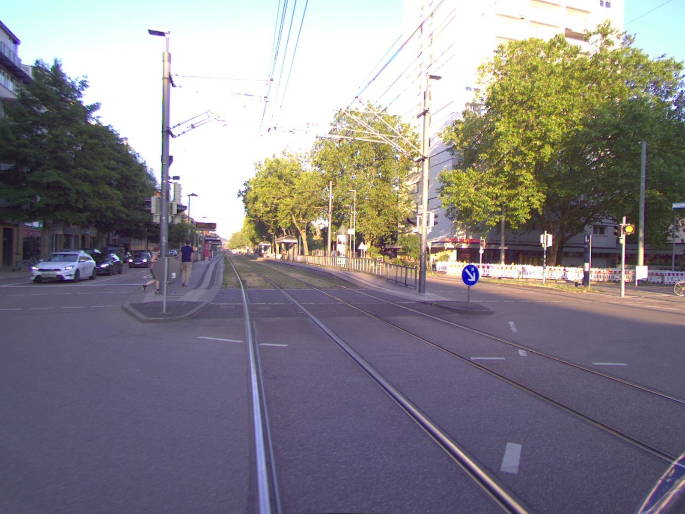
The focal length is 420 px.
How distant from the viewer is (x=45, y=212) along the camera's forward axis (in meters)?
29.1

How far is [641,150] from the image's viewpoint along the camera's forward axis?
104 ft

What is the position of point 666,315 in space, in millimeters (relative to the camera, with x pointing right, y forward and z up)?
(8638, 11297, -1511)

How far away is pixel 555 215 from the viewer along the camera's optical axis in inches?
1916

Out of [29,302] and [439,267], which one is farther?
[439,267]

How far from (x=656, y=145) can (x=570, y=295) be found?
21.1 m

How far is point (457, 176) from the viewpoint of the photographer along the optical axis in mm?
36580

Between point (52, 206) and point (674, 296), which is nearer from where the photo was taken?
point (674, 296)

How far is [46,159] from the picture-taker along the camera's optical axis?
92.4ft

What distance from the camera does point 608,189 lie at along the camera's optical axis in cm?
3396

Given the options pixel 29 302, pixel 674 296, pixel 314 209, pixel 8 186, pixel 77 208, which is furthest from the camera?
pixel 314 209

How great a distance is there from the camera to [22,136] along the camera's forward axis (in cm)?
2748

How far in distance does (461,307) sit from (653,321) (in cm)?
446

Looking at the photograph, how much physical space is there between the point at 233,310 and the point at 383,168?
47.7 meters

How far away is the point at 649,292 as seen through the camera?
20.2m

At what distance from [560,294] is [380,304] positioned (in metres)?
10.3

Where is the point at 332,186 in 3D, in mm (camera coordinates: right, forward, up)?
(-1493, 59454, 9493)

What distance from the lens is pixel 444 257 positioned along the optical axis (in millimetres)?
46193

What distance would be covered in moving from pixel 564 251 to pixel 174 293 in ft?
155

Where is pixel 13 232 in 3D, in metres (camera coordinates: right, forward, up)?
(-27.19, 35.20, 1.96)

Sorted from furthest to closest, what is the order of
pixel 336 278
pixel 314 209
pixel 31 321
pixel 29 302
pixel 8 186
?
pixel 314 209, pixel 8 186, pixel 336 278, pixel 29 302, pixel 31 321

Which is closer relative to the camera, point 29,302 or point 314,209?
point 29,302

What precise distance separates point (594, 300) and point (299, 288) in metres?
11.2
